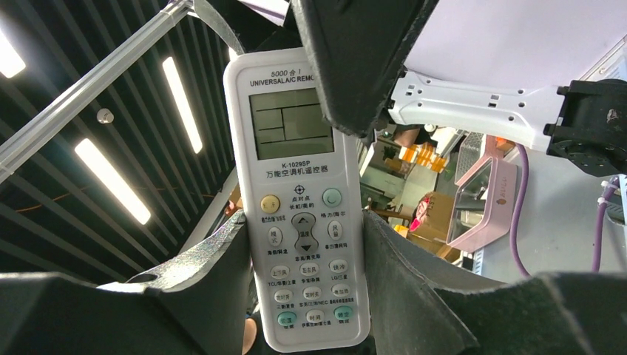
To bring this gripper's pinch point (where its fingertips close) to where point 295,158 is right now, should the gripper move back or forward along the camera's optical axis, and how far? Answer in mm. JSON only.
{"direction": "back", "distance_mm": 28}

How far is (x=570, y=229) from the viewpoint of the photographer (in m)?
0.483

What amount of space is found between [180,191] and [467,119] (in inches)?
174.67

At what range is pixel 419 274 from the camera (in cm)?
7.3

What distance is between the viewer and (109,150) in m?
3.164

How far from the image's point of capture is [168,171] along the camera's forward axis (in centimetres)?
405.5

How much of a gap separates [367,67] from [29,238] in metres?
3.622

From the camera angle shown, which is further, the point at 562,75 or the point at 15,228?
the point at 15,228

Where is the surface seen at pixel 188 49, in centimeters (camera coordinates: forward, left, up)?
(351.4, 136.0, 142.4)

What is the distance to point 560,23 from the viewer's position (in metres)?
0.548

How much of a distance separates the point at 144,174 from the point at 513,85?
12.520 ft

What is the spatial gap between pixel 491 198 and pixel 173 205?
172.59 inches

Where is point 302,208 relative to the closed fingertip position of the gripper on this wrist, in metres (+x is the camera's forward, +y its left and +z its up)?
(-0.024, 0.002, 0.006)

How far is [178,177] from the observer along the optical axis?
4.206m

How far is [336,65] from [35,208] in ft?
11.641

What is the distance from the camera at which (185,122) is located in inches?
149.43

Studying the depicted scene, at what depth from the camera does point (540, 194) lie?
23.50 inches

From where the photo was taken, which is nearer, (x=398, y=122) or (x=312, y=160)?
(x=312, y=160)

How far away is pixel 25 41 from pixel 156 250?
289.8 cm

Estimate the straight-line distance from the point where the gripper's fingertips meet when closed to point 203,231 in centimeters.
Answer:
486.3

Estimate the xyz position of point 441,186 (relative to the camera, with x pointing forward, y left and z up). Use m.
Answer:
(3.616, -1.464, -0.091)

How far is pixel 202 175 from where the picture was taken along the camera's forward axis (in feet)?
15.164

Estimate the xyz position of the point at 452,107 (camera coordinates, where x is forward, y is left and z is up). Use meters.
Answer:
(0.400, -0.176, 0.089)

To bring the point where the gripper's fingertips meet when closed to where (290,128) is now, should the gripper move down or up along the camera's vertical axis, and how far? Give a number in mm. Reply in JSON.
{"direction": "up", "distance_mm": 36}

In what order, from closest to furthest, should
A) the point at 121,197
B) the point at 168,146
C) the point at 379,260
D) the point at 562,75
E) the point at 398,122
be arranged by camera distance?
the point at 379,260, the point at 398,122, the point at 562,75, the point at 121,197, the point at 168,146

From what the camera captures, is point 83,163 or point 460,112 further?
point 83,163

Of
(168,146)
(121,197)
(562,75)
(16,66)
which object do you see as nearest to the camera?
(562,75)
